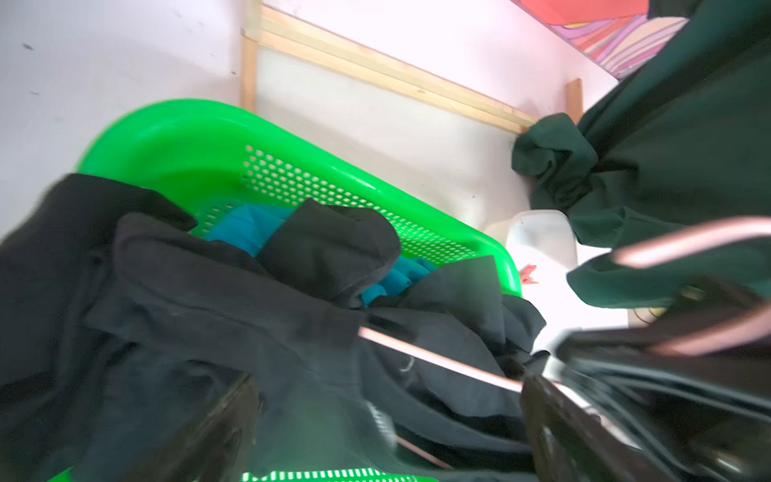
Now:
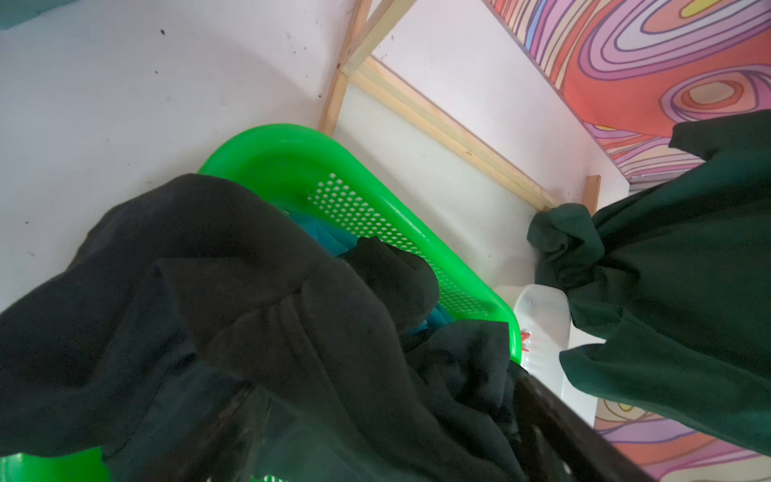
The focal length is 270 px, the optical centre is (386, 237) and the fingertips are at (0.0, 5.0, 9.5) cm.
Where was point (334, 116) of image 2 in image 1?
[251, 88]
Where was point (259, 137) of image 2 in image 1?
[137, 123]
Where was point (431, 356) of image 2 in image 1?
[417, 311]
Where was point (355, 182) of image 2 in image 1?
[276, 148]
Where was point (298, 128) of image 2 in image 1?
[184, 102]
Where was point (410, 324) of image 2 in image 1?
[370, 282]
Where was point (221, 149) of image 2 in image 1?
[95, 147]
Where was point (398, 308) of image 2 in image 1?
[353, 268]
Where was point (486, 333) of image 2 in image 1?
[470, 272]
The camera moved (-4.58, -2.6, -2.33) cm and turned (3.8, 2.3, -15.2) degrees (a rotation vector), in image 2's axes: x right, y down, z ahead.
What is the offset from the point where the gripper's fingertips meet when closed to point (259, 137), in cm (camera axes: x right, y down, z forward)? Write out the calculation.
Match in image 1: (137, 123)
Lens distortion: small
With the camera's turn undone = (137, 123) rotated by (-3.8, -2.3, 15.2) degrees = (162, 78)
Shift in x = 162 - 259 = -97 px
Pixels from centre = 162 - 386 = -224 px
Depth = (focal length * move right - pixels from centre * move ahead) / shift = (270 * (-4.58) - (-224) * (-2.33)) / (-97) = (-1236.6 - 521.92) / (-97) = -1758.52 / (-97) = 18.1 cm
Right of the camera: about -8.6 cm
Down from the camera: about -6.3 cm
Offset = (right, down, depth) - fingertips = (-8.6, -6.3, 18.1) - (0.0, 5.0, 9.5) = (-8.6, -11.3, 8.6) cm
Is that point where the fingertips would close? no
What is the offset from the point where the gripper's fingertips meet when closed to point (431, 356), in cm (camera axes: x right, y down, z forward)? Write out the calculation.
Match in image 1: (417, 311)
Lens distortion: small
With the camera's turn undone = (417, 311) rotated by (-3.8, -2.3, 15.2) degrees = (383, 334)
Shift in x = 383 - 431 = -48 px
Pixels from centre = 383 - 386 = -3 px
Depth = (focal length * move right - pixels from centre * move ahead) / shift = (270 * (-4.58) - (-3) * (-2.33)) / (-48) = (-1236.6 - 6.99) / (-48) = -1243.59 / (-48) = 25.9 cm
Right of the camera: about 4.3 cm
Down from the camera: about 10.8 cm
Offset = (right, down, depth) - fingertips = (4.3, 10.8, 25.9) - (0.0, 5.0, 9.5) = (4.3, 5.8, 16.4) cm
Is that point where the fingertips would close? no
